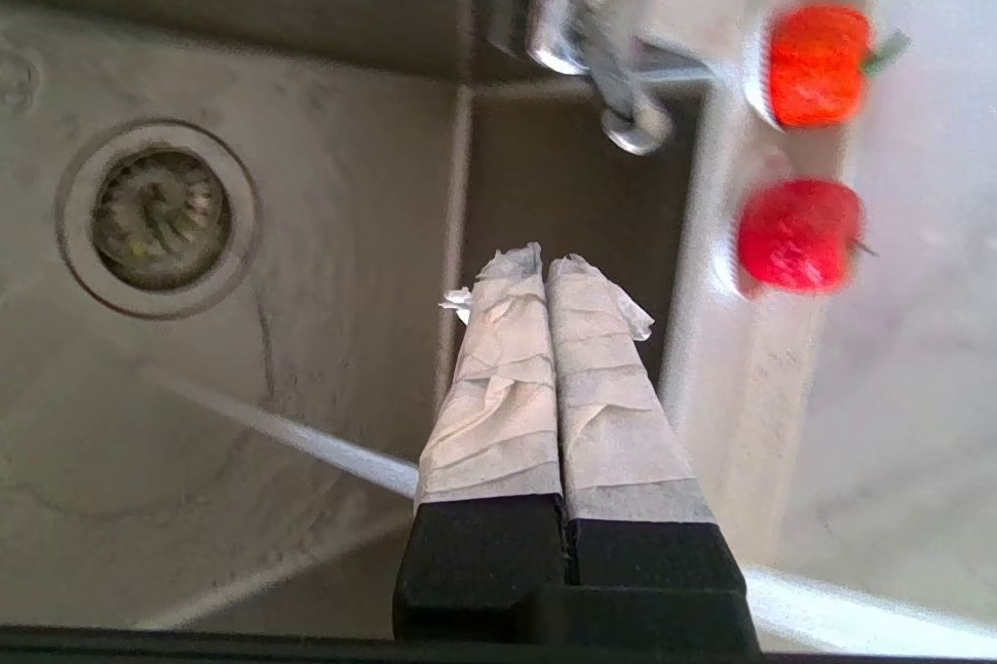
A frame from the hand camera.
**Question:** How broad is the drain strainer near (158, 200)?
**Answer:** 105mm.

